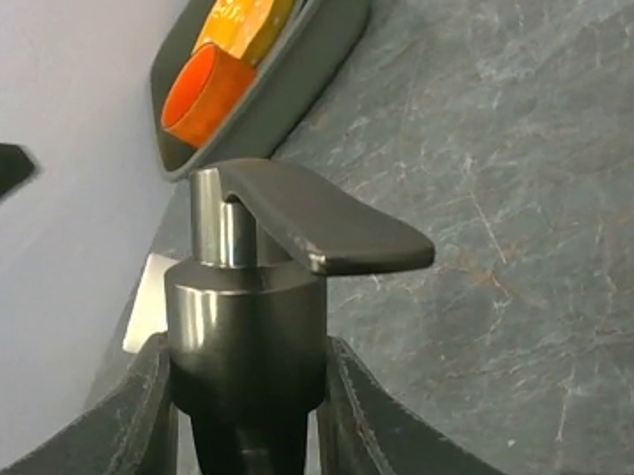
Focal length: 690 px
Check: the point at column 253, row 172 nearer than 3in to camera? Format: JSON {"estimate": false}
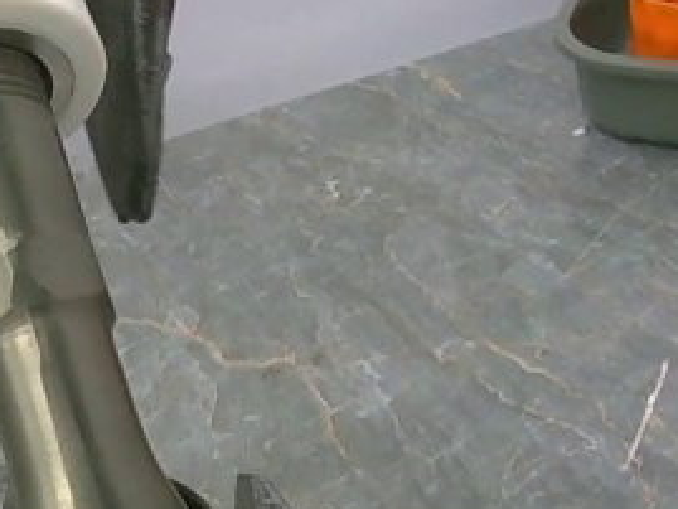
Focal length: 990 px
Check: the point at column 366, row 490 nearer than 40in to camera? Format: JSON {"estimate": true}
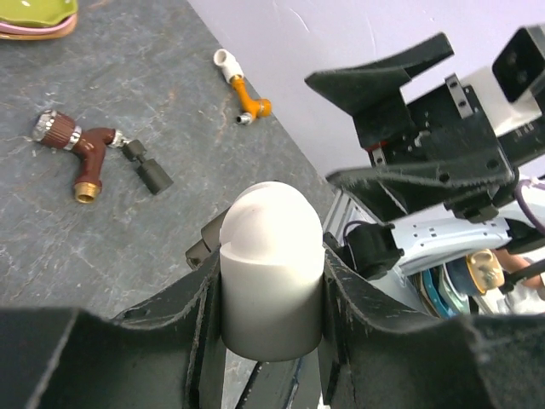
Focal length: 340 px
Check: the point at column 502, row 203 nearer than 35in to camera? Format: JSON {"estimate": true}
